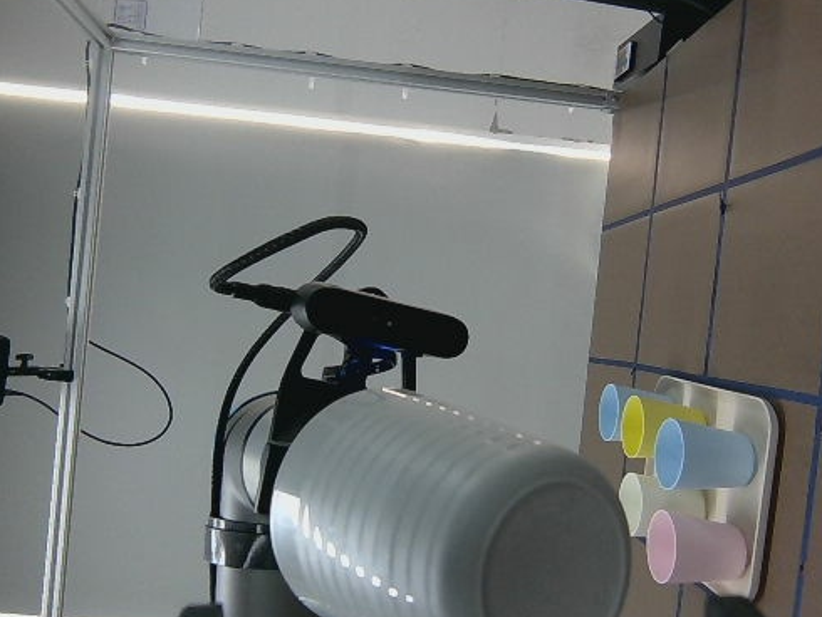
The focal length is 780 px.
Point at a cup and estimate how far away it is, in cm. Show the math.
Pixel: (688, 550)
Endpoints: (646, 546), (745, 546)
Apparent size = 745 - 646 = 99 px
Actual size ≈ 9.9 cm
Depth = focal length · actual size / apparent size = 780 · 9.9 / 99 = 78.0 cm
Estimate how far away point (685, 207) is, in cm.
106.8
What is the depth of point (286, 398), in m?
0.39
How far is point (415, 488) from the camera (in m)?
0.21
